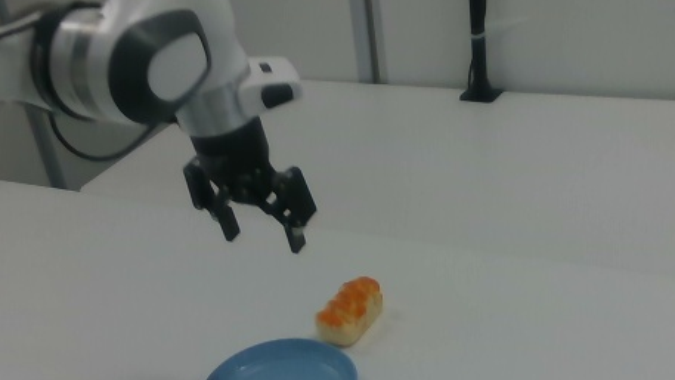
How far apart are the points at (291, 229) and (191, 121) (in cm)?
16.7
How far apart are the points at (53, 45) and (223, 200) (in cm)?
26.0
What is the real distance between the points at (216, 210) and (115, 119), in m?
0.233
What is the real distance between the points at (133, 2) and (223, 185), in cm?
24.0
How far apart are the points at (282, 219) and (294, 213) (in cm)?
2.1
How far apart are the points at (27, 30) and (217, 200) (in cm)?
27.0
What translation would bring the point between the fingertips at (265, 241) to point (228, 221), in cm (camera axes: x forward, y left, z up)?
0.5, 4.3, 2.4
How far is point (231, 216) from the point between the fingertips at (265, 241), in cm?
5.0
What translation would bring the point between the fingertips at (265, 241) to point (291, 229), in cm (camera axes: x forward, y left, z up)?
-4.7, -3.3, 1.1
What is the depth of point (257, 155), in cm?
92.2
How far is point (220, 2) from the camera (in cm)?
82.5
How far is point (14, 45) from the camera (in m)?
0.790
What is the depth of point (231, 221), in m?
1.032
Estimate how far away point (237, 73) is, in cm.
86.5
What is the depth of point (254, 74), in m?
0.879
